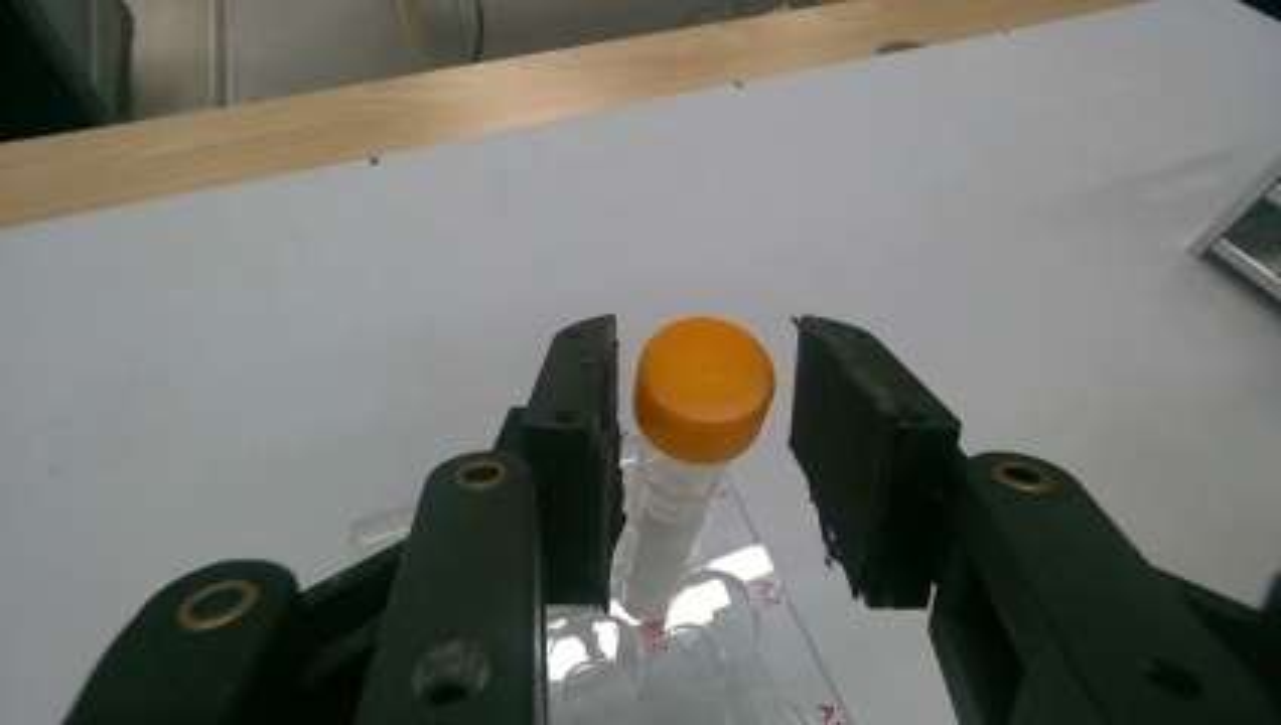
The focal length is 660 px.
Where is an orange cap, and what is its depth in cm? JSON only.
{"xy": [705, 376], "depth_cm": 8.5}
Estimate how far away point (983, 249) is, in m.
0.293
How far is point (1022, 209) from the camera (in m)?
0.311
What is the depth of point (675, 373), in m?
0.086
